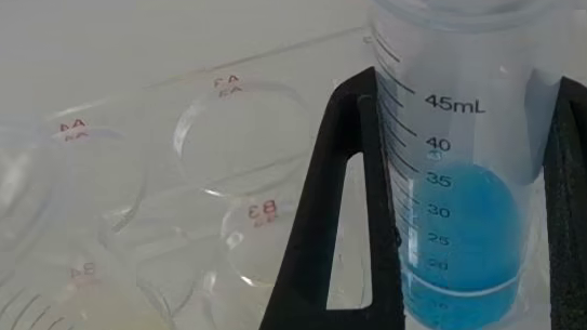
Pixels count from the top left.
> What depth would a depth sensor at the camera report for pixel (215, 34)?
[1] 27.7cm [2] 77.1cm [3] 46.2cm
[1] 27.7cm
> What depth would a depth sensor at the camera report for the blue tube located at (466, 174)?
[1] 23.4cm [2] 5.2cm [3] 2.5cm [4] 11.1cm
[4] 11.1cm
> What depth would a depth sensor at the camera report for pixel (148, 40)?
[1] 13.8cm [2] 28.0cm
[2] 28.0cm
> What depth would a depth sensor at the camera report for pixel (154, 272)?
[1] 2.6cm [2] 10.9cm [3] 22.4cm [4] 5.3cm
[3] 22.4cm
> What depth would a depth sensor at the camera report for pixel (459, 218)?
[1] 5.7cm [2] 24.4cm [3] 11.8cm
[3] 11.8cm
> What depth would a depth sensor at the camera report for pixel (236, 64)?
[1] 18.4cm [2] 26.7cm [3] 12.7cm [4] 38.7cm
[2] 26.7cm
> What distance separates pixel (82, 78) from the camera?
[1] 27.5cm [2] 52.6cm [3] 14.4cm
[1] 27.5cm
